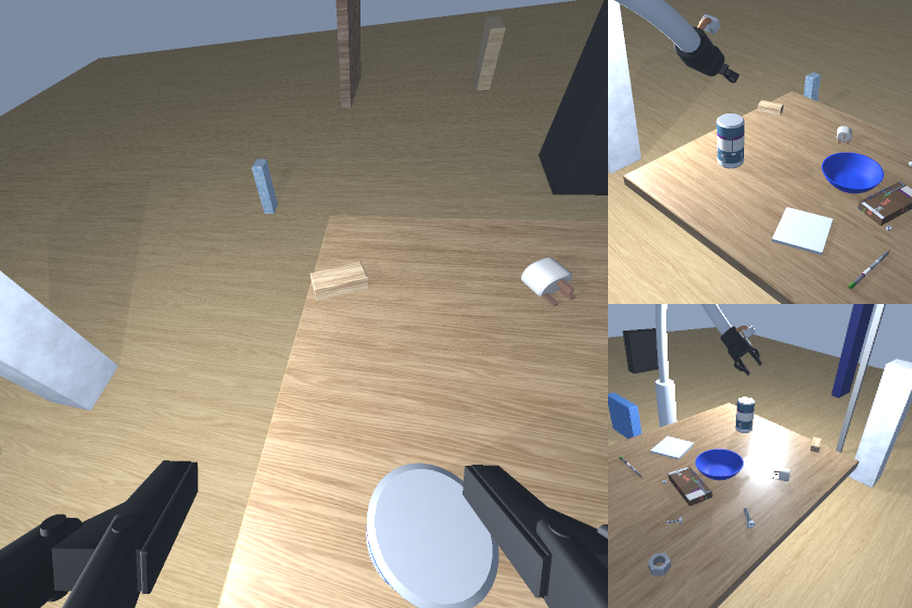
distance from camera to the can at (430, 538) (mm)? Reply in plain English.
Answer: The can at (430, 538) appears at a camera distance of 169 mm.
farther from camera: the point at (295, 201) or the block at (339, 280)? Reply in plain English.
Answer: Of the pair the point at (295, 201) and the block at (339, 280), the one farther out is the point at (295, 201).
Which is more close to camera, the point at (207, 499) or the point at (447, 329)? Reply in plain English.
Answer: Weighing the point at (207, 499) against the point at (447, 329) for camera distance, the nearer is the point at (447, 329).
